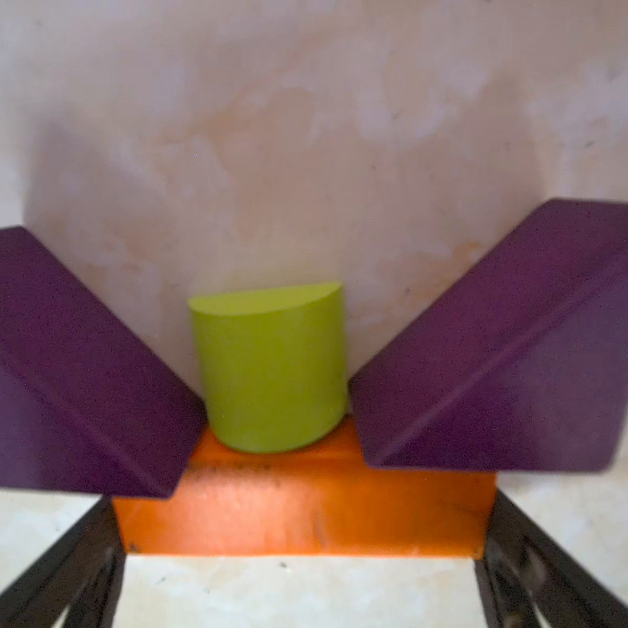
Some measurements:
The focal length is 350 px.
I need the distance from the fingertips to the flat orange wooden bar at pixel column 302, row 511. I need it in metres.
0.018 m
Tell the distance of the fingers tips to the lime-green stub at pixel column 269, row 370. I need it in metres.
0.048 m
